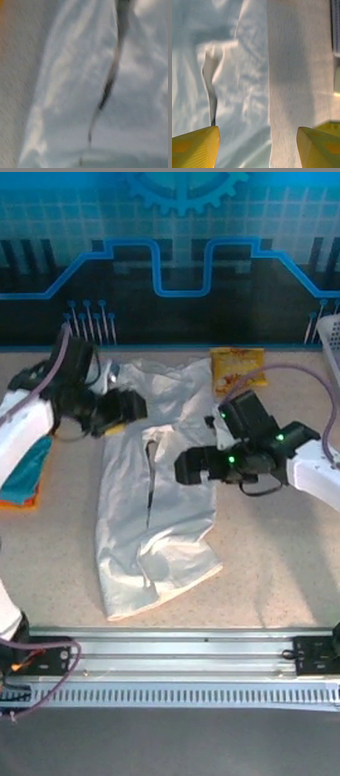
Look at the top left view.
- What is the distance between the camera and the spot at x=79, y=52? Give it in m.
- 0.290m.
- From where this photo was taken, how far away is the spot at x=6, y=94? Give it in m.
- 0.370m.
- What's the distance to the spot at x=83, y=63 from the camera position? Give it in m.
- 0.284m.
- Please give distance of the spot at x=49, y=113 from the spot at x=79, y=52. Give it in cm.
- 9.4cm.
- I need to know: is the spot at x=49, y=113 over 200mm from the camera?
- Yes.
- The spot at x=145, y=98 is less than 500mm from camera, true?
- Yes.
